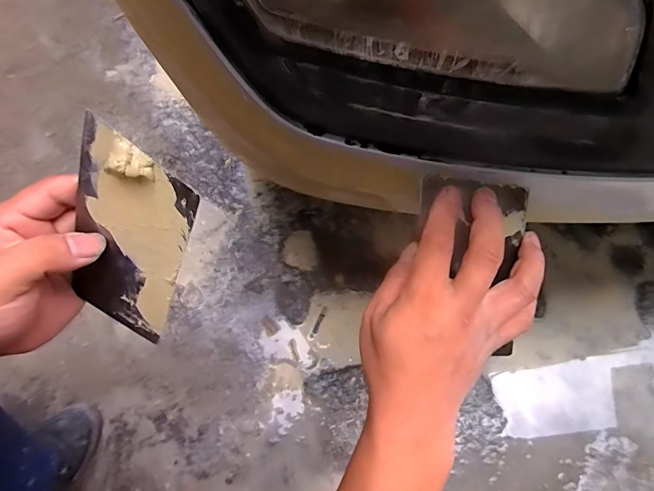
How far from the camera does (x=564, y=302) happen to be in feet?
2.287

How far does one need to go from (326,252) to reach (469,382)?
0.485m

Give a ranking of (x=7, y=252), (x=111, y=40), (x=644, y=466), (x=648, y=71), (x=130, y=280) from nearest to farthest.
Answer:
1. (x=648, y=71)
2. (x=7, y=252)
3. (x=130, y=280)
4. (x=644, y=466)
5. (x=111, y=40)

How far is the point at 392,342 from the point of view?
252 millimetres

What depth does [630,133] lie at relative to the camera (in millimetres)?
245

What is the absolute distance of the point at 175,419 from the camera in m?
0.643

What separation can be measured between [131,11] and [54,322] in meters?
0.199

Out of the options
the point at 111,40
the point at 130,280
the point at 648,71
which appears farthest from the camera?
the point at 111,40

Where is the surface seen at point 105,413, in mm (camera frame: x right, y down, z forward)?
(-351, 266, 651)

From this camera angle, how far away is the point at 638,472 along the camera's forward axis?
585 mm

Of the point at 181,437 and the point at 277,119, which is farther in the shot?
the point at 181,437

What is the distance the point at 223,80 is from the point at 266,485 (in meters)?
0.581

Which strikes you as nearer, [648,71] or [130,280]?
[648,71]

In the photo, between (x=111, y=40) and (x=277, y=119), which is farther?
(x=111, y=40)

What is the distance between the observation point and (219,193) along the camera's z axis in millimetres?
795

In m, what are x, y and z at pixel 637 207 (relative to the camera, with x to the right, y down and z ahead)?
(0.235, -0.029, 0.312)

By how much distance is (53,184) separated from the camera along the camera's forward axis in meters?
0.237

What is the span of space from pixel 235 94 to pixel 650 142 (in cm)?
25.5

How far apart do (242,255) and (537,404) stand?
0.542 m

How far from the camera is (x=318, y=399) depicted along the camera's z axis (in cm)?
64.2

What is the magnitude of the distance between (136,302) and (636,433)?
0.708 meters

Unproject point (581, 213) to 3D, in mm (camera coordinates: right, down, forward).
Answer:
(200, -25, 322)

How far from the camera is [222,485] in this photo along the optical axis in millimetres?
610
